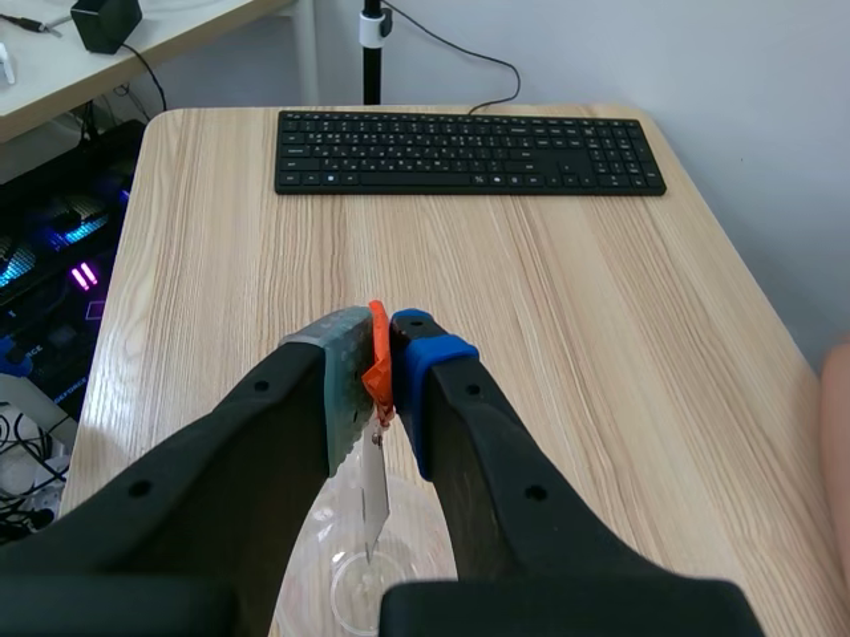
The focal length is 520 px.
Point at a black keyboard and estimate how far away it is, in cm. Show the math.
Pixel: (332, 153)
Opposite edges: (277, 152), (652, 155)
Span in the image = sqrt((652 - 277)^2 + (155 - 152)^2) = 375 px
Actual span ≈ 41.0 cm
Depth = focal length * actual span / span in the image = 520 * 41.0 / 375 = 56.9 cm
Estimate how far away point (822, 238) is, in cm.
62.9
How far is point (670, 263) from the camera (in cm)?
51.0
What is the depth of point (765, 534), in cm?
36.8
